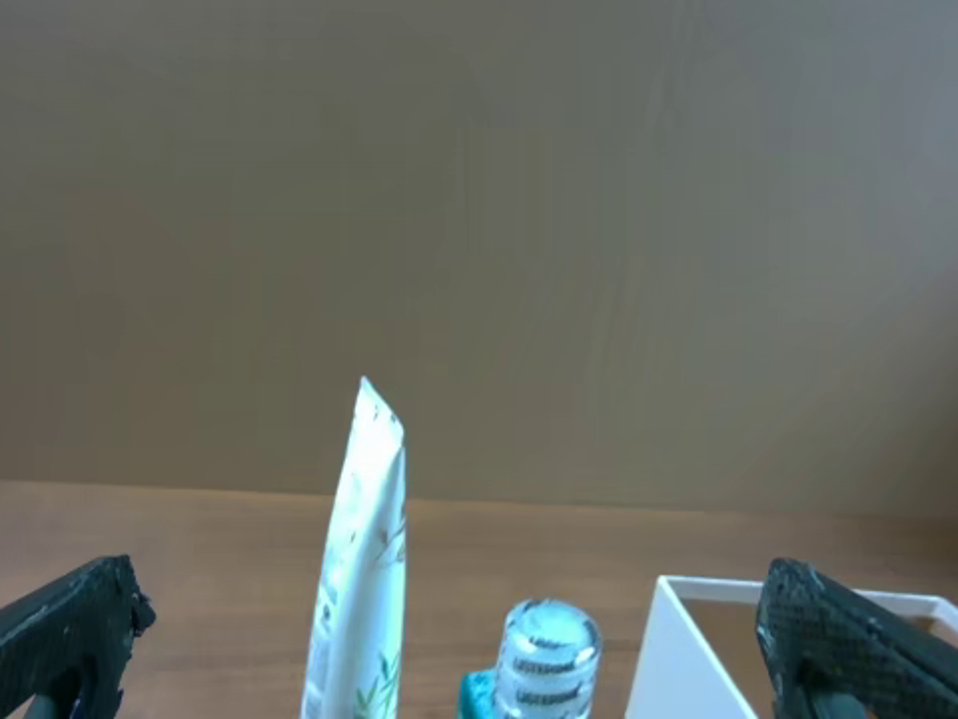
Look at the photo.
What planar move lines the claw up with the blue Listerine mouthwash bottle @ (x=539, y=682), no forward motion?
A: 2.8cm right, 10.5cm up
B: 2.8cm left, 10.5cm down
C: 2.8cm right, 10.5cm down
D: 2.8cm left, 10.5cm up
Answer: C
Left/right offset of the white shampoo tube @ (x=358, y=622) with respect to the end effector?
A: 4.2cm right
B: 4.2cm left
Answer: B
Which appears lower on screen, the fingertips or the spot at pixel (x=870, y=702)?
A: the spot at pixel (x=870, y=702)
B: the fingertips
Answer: A
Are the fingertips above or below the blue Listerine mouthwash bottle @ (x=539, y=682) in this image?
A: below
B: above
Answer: B
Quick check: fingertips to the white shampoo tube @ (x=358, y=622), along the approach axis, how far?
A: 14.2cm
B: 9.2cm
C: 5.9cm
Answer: A
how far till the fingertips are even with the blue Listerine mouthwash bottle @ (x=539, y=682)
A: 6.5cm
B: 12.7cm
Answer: A
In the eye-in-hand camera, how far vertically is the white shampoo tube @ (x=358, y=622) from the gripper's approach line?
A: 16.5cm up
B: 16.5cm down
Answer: B
